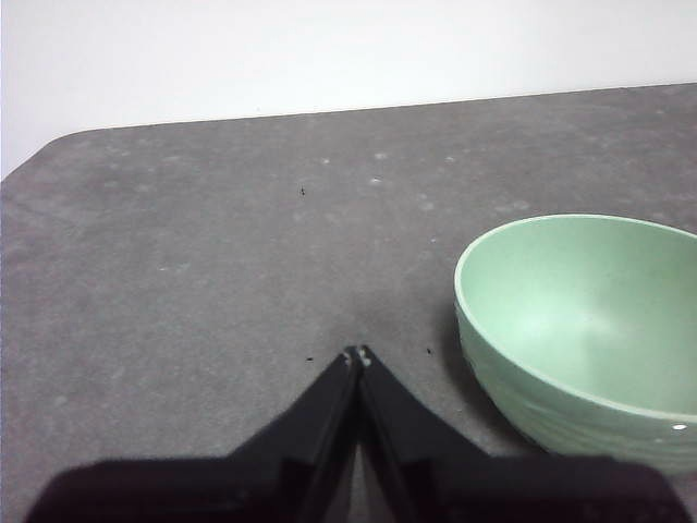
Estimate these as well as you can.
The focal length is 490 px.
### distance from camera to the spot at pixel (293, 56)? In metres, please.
From where the picture was taken, the spot at pixel (293, 56) is about 0.720 meters away.

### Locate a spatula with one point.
I can't see the spatula here.

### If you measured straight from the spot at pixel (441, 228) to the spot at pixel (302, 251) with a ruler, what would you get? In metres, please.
In the real scene, the spot at pixel (441, 228) and the spot at pixel (302, 251) are separated by 0.124 meters, point to point.

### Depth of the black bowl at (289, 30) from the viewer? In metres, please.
I don't see any black bowl in this image.

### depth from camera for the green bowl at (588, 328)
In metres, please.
The range from the camera to the green bowl at (588, 328) is 0.292 meters.

